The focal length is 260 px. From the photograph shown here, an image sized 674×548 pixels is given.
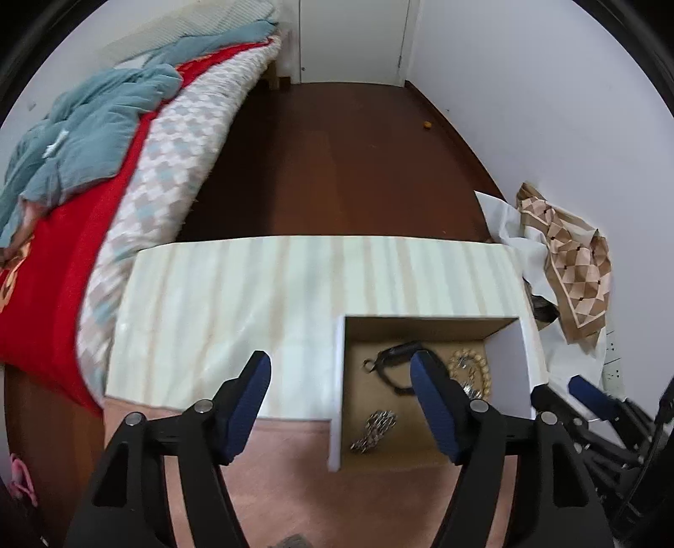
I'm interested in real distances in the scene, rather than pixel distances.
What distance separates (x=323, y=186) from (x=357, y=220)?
0.741 feet

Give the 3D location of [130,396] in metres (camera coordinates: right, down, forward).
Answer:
(-0.246, 0.130, 0.210)

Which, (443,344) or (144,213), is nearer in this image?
(443,344)

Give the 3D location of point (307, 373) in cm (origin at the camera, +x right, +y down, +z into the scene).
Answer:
(-3.1, 8.6, 24.6)

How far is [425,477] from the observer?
7.80 inches

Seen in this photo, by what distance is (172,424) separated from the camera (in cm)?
6.6

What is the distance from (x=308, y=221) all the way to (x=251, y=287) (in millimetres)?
676

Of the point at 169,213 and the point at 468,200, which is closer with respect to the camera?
the point at 169,213

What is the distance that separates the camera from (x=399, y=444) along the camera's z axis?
0.215 metres

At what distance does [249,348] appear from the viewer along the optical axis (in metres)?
0.248

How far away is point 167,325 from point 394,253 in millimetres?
292

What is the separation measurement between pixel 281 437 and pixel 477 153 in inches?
56.26

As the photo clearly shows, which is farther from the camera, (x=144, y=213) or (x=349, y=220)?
(x=349, y=220)

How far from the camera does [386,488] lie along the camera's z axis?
0.194m

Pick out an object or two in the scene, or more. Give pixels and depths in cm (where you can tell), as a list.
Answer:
- white-walled cardboard box (337, 380): 17.7 cm
- tan bead bracelet (474, 373)
- silver chain (375, 426)
- black strap bracelet (396, 363)
- striped cloth (253, 295): 27.7 cm

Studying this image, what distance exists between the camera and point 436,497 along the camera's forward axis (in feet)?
0.611

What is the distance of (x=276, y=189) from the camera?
38.83 inches

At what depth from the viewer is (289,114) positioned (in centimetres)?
131.1
